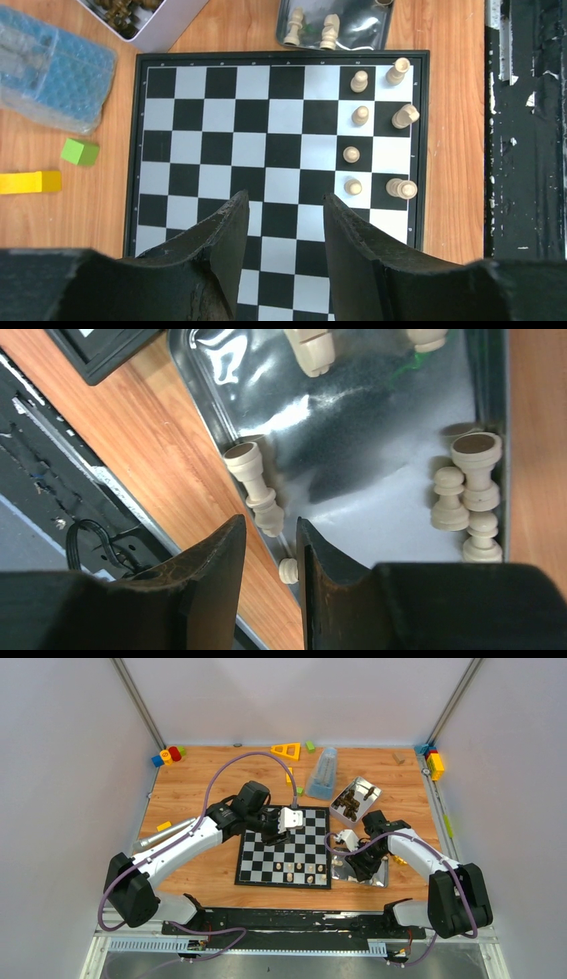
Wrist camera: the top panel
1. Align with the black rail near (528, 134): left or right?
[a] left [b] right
[b] right
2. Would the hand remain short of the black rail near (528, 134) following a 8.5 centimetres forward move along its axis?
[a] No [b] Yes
[b] Yes
